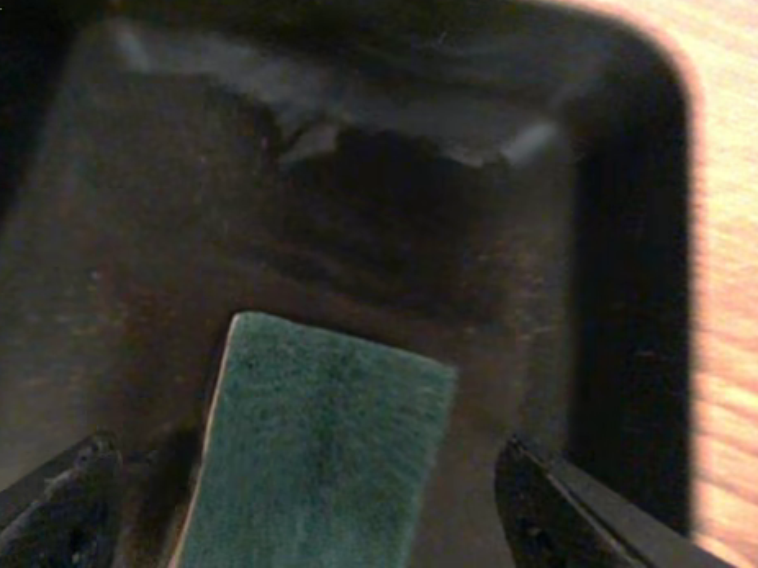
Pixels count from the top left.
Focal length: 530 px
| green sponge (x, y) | (x=323, y=446) |
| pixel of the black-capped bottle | not found |
